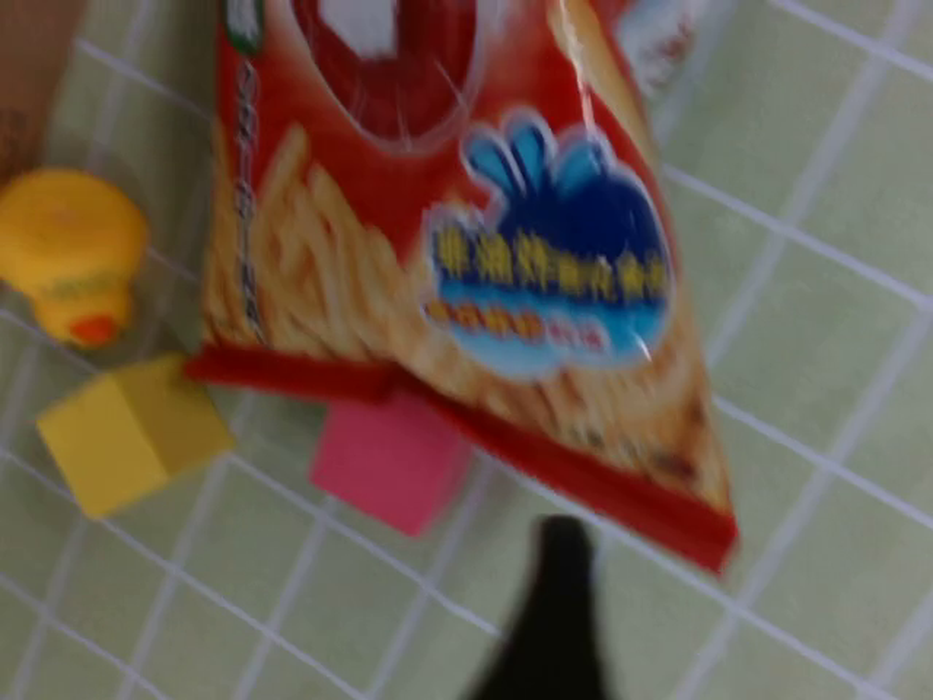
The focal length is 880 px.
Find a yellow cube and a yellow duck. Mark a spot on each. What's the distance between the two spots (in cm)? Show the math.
Yellow cube: pixel (130, 433), depth ≈ 25.5 cm
Yellow duck: pixel (66, 248), depth ≈ 25.5 cm
Difference in the image plane ≈ 5.6 cm
Depth difference = 25.5 − 25.5 = 0.0 cm
Straight-line distance = √(difference in the image plane² + depth difference²) = √(5.6² + 0.0²) = 5.6 cm
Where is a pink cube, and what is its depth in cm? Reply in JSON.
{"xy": [385, 460], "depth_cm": 23.3}
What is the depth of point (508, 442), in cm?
19.0
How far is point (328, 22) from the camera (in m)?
0.19
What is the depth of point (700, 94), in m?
0.23
